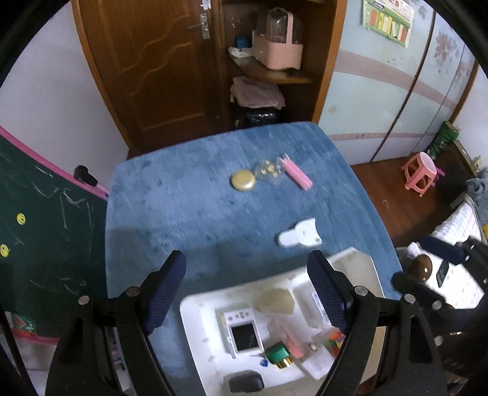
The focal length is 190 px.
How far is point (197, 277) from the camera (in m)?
0.330
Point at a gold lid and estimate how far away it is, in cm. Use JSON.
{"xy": [243, 180], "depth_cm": 41.9}
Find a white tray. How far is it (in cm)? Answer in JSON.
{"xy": [207, 336], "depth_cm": 27.3}
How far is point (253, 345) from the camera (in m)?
0.248
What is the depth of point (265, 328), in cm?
28.2
